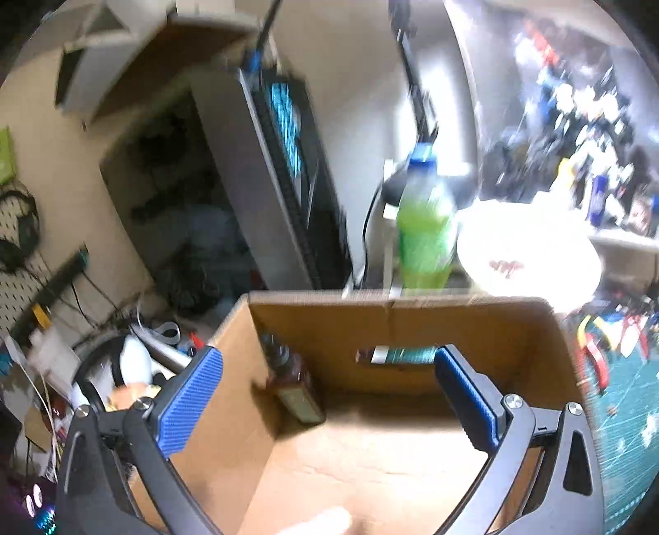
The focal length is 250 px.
**Question:** Which is closest to the camera between point column 403, row 471 and point column 240, row 139?
a. point column 403, row 471
b. point column 240, row 139
**Answer:** a

**Question:** Check if point column 489, row 395 is closer to camera than point column 427, row 462.
a. No
b. Yes
**Answer:** b

**Question:** Distance of point column 489, row 395 relative to point column 266, row 434?
a. 0.408m
b. 0.086m
c. 0.243m
d. 0.145m
**Answer:** c

**Question:** What's the as-the-crow-flies distance from point column 403, row 471 to point column 240, row 139?
a. 0.430m
b. 0.040m
c. 0.196m
d. 0.089m
**Answer:** a

**Question:** Distance of point column 366, row 338 from the lens?
a. 0.213m
b. 0.118m
**Answer:** a

**Question:** What's the z-distance of point column 484, row 95 from the camera?
a. 0.132m
b. 0.270m
c. 0.065m
**Answer:** b

**Question:** What is the depth value of point column 266, row 434?
a. 0.491m
b. 0.159m
c. 0.337m
d. 0.232m
**Answer:** d

**Question:** Please determine how far apart point column 427, row 462 and point column 366, row 338 are.
a. 0.149m
b. 0.072m
c. 0.035m
d. 0.310m
**Answer:** a

